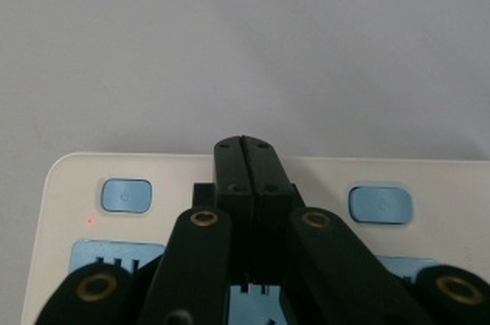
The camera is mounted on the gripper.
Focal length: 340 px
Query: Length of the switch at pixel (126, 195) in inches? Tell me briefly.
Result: 0.7 inches, roughly.
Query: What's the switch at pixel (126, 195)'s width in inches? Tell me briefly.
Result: Approximately 0.4 inches.
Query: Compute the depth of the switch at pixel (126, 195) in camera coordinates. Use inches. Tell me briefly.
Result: Its depth is about 4.6 inches.
